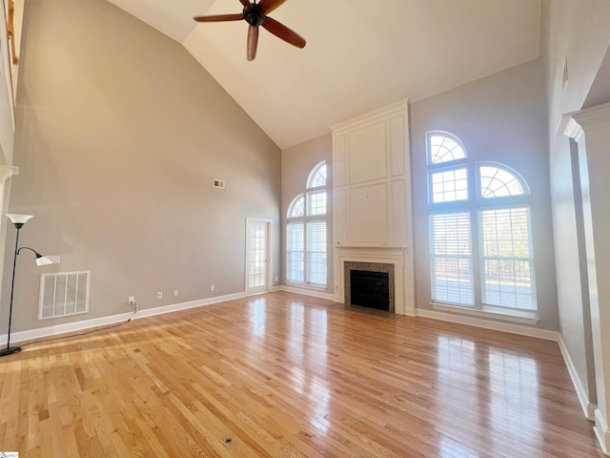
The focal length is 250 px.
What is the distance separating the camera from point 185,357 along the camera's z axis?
3.22 m

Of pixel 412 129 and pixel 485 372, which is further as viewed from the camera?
pixel 412 129

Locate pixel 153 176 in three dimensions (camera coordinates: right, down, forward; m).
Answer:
(-3.09, -1.06, 5.20)

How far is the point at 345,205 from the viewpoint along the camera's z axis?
6.10 meters

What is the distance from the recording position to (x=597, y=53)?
1.50 m

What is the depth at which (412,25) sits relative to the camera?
401cm

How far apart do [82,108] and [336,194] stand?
5159mm

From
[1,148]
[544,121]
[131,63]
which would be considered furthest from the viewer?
[131,63]

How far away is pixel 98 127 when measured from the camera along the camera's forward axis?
4574mm

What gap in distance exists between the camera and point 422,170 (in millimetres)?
5016

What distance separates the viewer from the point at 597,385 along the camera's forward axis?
6.30ft

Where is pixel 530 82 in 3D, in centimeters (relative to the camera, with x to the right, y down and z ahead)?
(350, -227, 395)

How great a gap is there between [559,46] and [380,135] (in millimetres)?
3157

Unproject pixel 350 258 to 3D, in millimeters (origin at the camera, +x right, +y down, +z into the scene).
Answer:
(1066, 684, 5992)

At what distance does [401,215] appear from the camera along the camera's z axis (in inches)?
205

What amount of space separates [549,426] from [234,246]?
5936mm

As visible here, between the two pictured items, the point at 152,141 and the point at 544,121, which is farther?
the point at 152,141

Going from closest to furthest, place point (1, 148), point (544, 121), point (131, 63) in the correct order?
1. point (1, 148)
2. point (544, 121)
3. point (131, 63)

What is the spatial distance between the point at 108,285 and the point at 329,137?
5.77m

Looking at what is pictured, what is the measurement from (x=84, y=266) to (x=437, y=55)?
6992mm

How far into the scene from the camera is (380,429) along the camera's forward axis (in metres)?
1.95

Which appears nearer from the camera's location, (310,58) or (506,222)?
(506,222)

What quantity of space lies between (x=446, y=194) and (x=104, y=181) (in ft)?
20.7
